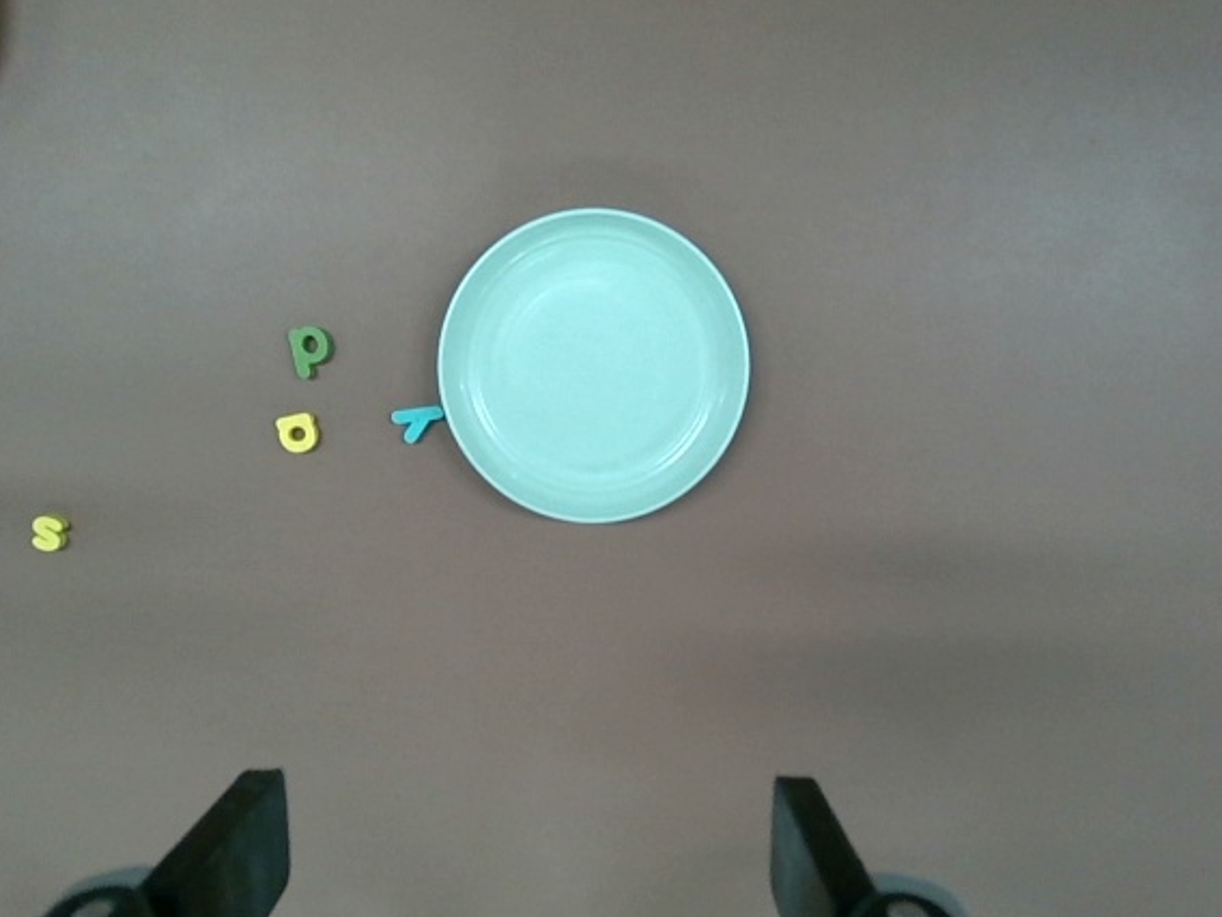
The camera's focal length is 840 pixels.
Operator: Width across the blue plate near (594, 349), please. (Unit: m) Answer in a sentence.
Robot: The span of the blue plate near (594, 349) from edge to edge is 0.196 meters.
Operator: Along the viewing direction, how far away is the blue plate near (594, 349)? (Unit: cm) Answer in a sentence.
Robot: The blue plate near (594, 349) has a depth from the camera of 54.7 centimeters.
